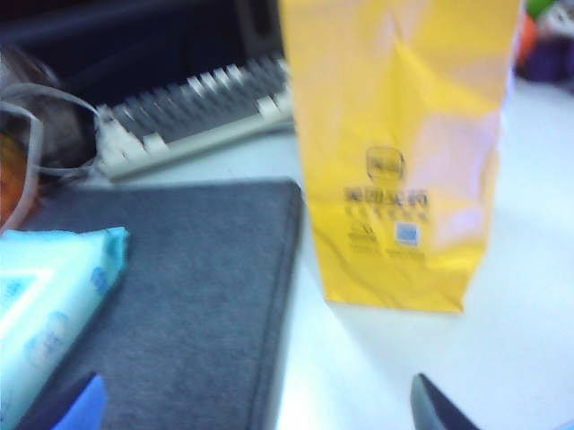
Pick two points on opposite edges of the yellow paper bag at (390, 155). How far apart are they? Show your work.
True size ~ 9.6 cm
Opposite edges: (301, 155), (497, 155)
Size in pixels = 497 - 301 = 196 px
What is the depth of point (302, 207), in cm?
39.0
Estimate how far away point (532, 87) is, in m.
0.505
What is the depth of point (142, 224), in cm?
37.8
